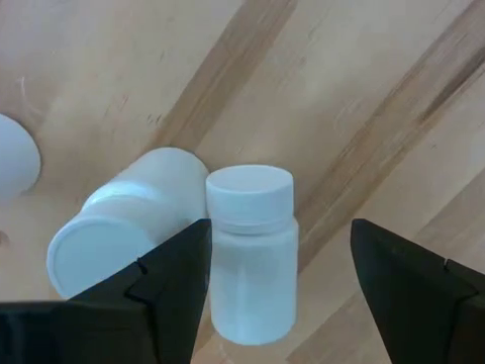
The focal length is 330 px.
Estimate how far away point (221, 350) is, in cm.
19.4
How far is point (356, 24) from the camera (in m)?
0.14
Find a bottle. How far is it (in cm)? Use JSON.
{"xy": [250, 190], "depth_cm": 12.4}
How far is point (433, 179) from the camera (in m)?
0.16
